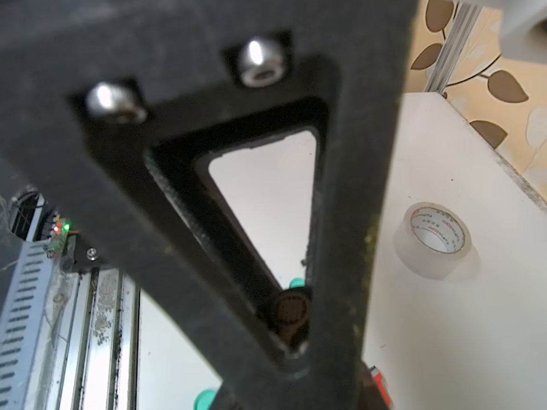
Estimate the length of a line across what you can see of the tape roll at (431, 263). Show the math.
True size ~ 10.6 cm
Edge pixels: (406, 265), (454, 213)
Apparent size = sqrt((454 - 406)**2 + (265 - 213)**2) = 71 px
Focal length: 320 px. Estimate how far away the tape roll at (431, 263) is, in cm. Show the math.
Depth = focal length * true size / apparent size = 320 * 10.6 / 71 = 47.8 cm
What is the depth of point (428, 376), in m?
0.361
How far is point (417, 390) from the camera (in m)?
0.350
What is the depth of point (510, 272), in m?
0.475
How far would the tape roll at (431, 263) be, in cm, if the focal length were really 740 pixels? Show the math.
Depth = focal length * true size / apparent size = 740 * 10.6 / 71 = 110.5 cm
